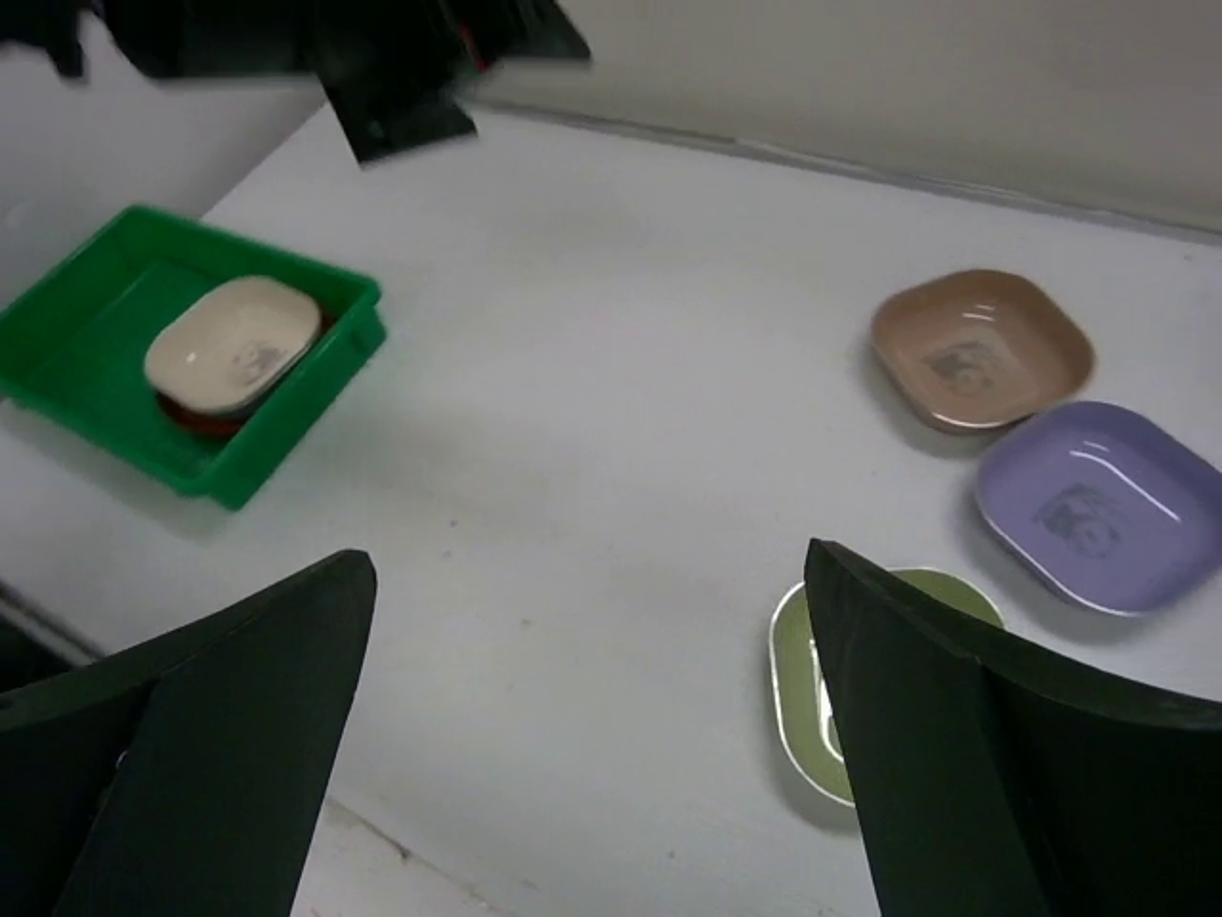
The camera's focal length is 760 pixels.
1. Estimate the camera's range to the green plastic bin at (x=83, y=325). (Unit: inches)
around 31.2 in
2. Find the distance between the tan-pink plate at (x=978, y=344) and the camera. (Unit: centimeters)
around 60.8 cm
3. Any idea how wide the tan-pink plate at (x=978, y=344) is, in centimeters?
around 14.0 cm
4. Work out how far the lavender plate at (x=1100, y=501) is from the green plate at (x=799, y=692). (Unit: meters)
around 0.255 m
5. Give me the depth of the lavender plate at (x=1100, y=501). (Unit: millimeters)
around 521 mm
